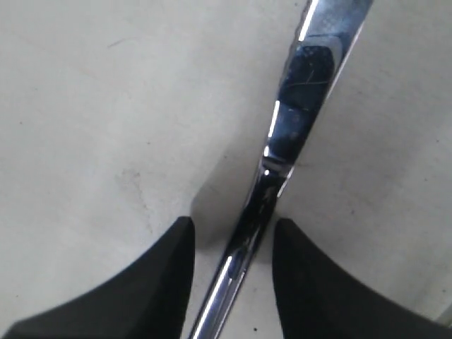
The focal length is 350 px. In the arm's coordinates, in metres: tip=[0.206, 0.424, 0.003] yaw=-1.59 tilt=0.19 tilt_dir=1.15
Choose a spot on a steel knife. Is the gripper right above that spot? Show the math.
Steel knife: at (296, 105)
Going straight down, the gripper lands at: (231, 246)
Offset right in the image ≈ 0.019 m
Offset up in the image ≈ 0.051 m
Image right, in the arm's axes = (cos(yaw), sin(yaw)) = (cos(-1.59), sin(-1.59)) = (-0.019, -1.000)
Image up, in the arm's axes = (-sin(yaw), cos(yaw)) = (1.000, -0.019)
Move = offset right × image right + offset up × image up = 0.019 × (-0.019, -1.000) + 0.051 × (1.000, -0.019) = (0.051, -0.020) m
Target = tip + move = (0.206, 0.424) + (0.051, -0.020) = (0.257, 0.404) m
Length of the move = √(0.051² + (-0.020)²) = 0.055 m
Lined up (within 0.02 m)? 0.055 ≥ 0.02, so no
